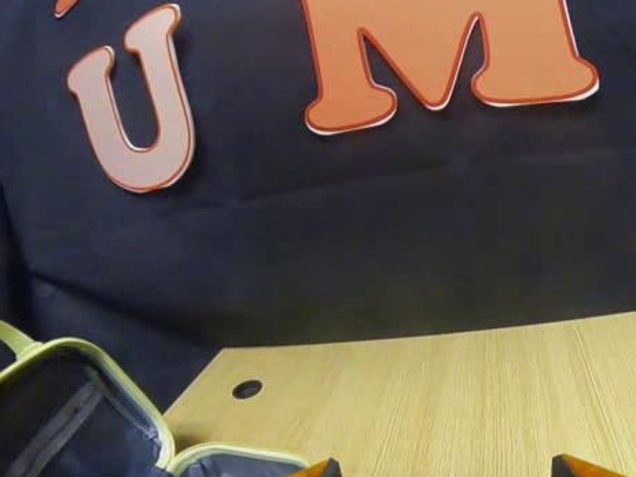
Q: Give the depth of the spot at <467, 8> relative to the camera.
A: around 16.4 in
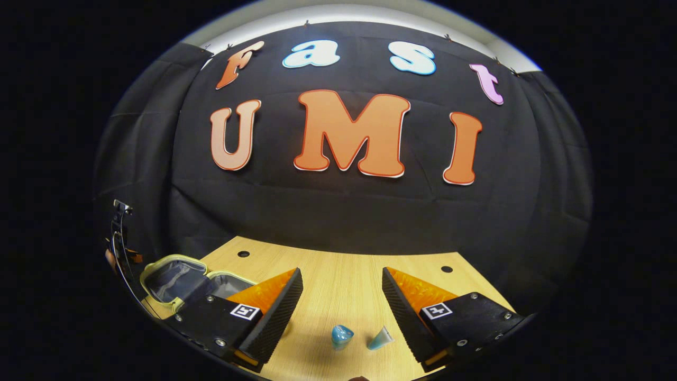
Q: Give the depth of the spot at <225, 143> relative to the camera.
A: around 21.0 in
